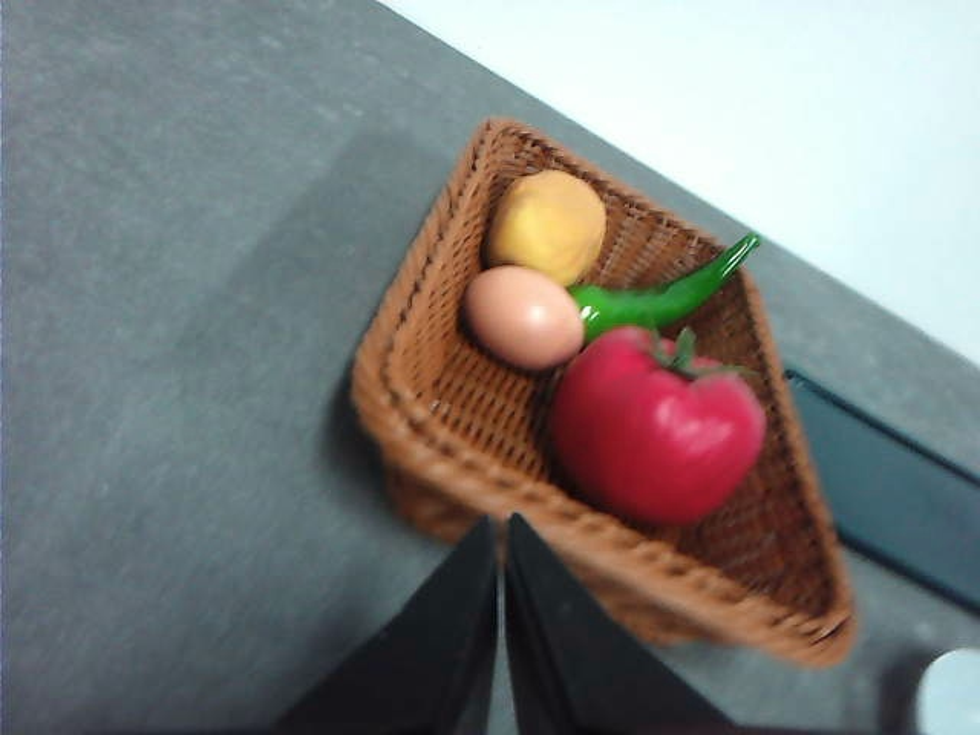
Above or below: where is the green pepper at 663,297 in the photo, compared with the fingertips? above
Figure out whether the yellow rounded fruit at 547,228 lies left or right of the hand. right
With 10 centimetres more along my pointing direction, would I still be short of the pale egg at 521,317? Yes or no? yes
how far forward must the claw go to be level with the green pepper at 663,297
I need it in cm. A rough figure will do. around 28 centimetres
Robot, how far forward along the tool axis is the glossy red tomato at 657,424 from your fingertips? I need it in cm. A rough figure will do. around 12 centimetres
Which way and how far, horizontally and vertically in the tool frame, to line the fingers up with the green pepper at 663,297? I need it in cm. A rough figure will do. right: 9 centimetres, then down: 3 centimetres
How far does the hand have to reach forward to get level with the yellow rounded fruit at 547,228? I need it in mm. around 244 millimetres
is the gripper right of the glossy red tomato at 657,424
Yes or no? no
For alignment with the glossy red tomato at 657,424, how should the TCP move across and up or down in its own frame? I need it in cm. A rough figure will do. right: 6 centimetres, then down: 4 centimetres
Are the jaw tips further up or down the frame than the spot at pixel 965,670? up
